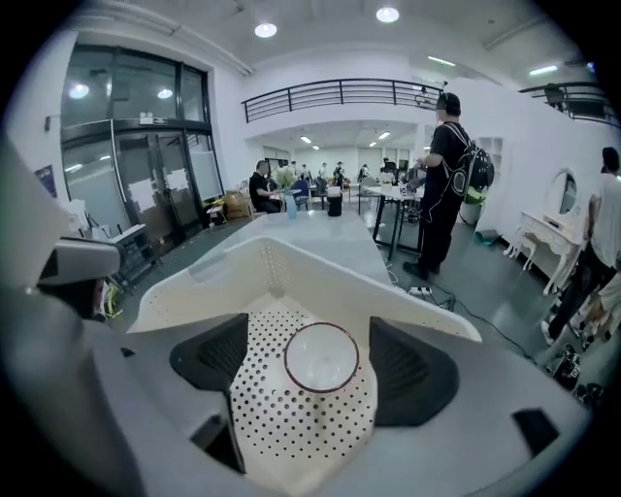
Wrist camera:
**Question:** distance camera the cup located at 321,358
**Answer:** Approx. 5.1 inches.

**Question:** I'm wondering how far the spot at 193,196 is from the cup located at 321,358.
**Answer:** Approx. 161.4 inches.

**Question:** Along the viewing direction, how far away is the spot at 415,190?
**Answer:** Approx. 44.9 inches.

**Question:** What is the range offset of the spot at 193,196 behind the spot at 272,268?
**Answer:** Approx. 99.5 inches.

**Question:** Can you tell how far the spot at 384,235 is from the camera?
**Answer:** Approx. 87.4 inches.

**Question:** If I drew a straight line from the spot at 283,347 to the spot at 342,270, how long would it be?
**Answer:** Approx. 6.8 inches.

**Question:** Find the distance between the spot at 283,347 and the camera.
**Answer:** Approx. 8.7 inches.

